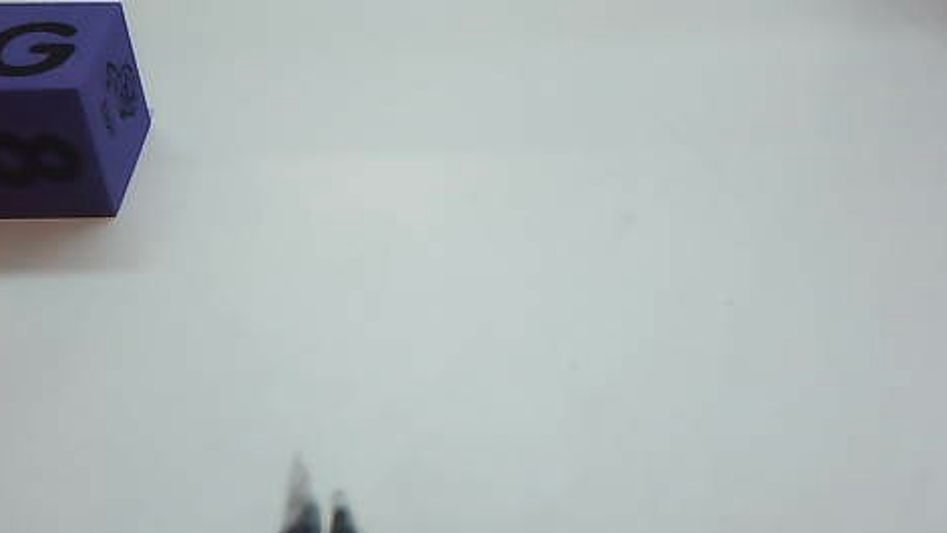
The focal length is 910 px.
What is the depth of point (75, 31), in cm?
29.0
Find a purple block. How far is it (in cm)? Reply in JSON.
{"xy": [27, 97], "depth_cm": 26.8}
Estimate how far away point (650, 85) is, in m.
0.349
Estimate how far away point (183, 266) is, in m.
0.280
